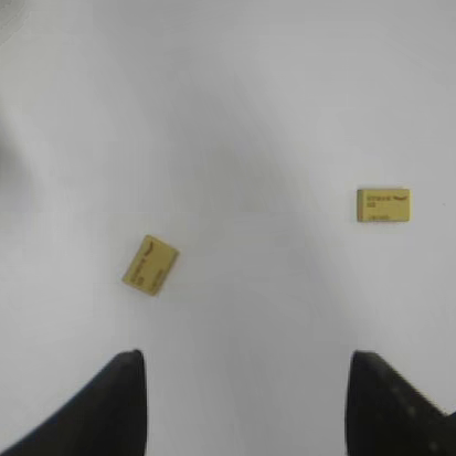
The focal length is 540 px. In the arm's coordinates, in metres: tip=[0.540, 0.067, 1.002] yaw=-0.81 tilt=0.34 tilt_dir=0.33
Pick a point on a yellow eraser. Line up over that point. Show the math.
Yellow eraser: at (149, 269)
Going straight down, the gripper lands at: (187, 281)
Gap right in the image ~ -0.024 m
Gap up in the image ~ 0.009 m
Image right, in the arm's axes = (cos(yaw), sin(yaw)) = (cos(-0.81), sin(-0.81)) = (0.689, -0.724)
Image up, in the arm's axes = (-sin(yaw), cos(yaw)) = (0.724, 0.689)
Move = gap right * image right + gap up * image up = -0.024 * (0.689, -0.724) + 0.009 * (0.724, 0.689) = (-0.010, 0.024) m
Goal = tip + move = (0.540, 0.067) + (-0.010, 0.024) = (0.530, 0.091) m
Distance to move = sqrt((-0.010)**2 + 0.024**2) = 0.026 m
Lined up to begin with (within 0.02 m)? 0.026 >= 0.02, so no
